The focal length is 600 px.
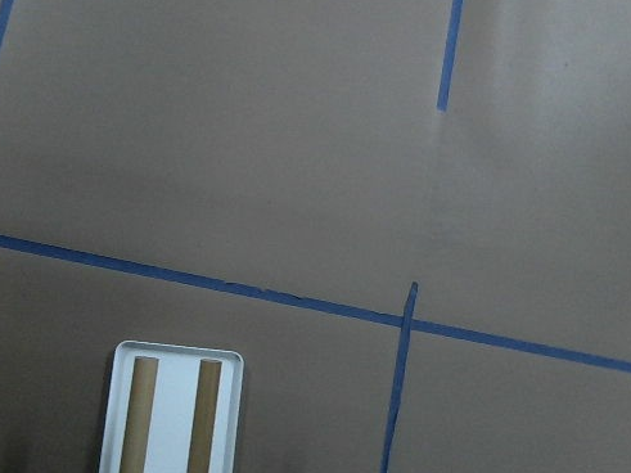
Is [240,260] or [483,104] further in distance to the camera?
[483,104]

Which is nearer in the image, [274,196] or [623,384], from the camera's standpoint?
[274,196]

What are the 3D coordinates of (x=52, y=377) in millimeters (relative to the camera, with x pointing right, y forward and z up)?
(-216, 479, -116)

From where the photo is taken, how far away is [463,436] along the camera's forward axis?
1.766ft

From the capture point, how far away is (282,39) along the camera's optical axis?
559 mm

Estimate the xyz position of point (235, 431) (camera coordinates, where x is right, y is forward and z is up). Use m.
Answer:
(-0.067, 0.500, -0.165)

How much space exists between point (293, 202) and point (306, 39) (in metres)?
0.16

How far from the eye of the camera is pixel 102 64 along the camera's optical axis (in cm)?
52.4

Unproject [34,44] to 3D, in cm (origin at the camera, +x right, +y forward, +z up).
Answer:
(-24.5, 51.5, 16.8)

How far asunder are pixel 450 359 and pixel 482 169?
182 mm

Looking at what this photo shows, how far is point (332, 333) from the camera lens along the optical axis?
529 mm

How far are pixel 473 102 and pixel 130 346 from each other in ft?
1.28

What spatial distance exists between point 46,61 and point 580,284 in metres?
0.53

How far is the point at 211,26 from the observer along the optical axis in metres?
0.55

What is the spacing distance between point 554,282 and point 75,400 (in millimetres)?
444

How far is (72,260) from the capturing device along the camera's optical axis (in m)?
0.50

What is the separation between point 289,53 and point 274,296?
225mm

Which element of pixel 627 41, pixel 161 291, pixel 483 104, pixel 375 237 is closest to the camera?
pixel 161 291

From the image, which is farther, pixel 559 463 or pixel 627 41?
pixel 627 41

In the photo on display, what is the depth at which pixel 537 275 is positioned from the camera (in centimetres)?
57.4

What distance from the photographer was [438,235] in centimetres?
56.1

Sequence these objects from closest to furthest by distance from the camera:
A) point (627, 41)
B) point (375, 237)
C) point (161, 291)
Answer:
point (161, 291)
point (375, 237)
point (627, 41)

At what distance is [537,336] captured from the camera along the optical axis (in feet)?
1.85
